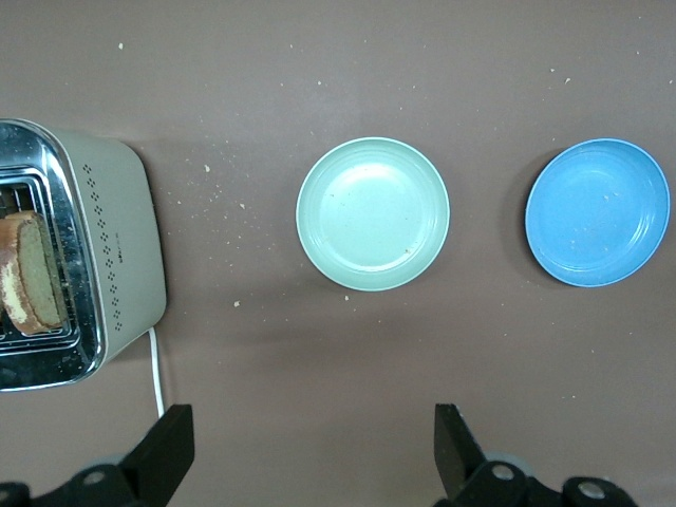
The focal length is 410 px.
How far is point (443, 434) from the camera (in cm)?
13.6
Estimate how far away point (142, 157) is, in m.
0.528
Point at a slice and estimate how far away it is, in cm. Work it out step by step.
Pixel: (32, 295)
Edges: (13, 215), (39, 332)
Size in the image = √((39 - 13)² + (332 - 215)²) = 120 px
Physical size ≈ 10.1 cm
Depth = focal length × physical size / size in the image = 410 × 10.1 / 120 = 34.5 cm
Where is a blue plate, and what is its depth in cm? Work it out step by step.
Pixel: (597, 210)
Edges: (597, 139), (597, 285)
Size in the image = 285 - 139 = 146 px
Physical size ≈ 19.7 cm
Depth = focal length × physical size / size in the image = 410 × 19.7 / 146 = 55.3 cm
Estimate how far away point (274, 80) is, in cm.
52.0
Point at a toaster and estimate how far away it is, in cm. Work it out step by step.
Pixel: (82, 180)
Edges: (82, 134), (82, 378)
Size in the image = 378 - 134 = 244 px
Physical size ≈ 24.1 cm
Depth = focal length × physical size / size in the image = 410 × 24.1 / 244 = 40.5 cm
